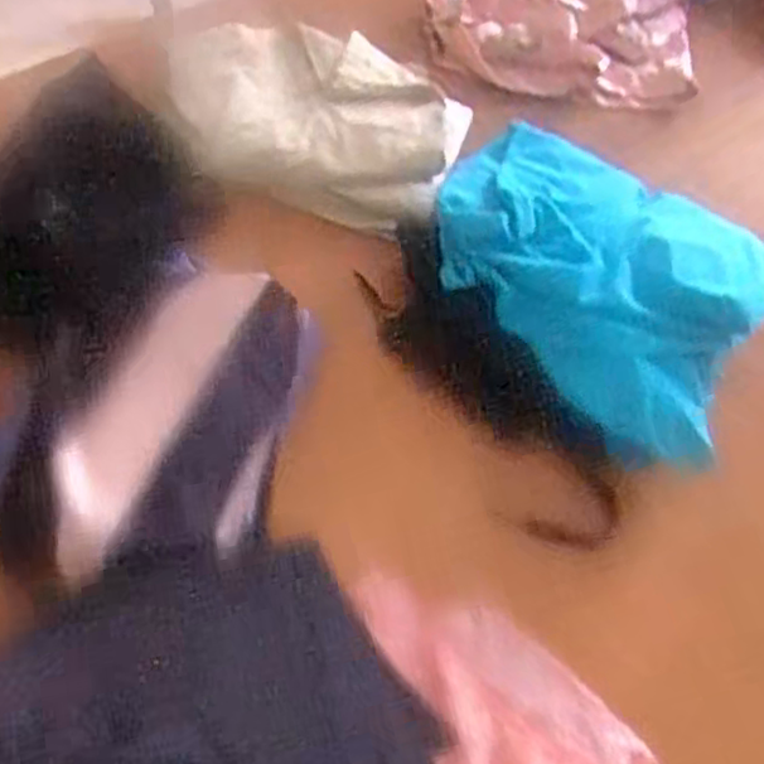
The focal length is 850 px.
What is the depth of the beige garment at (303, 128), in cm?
80.9
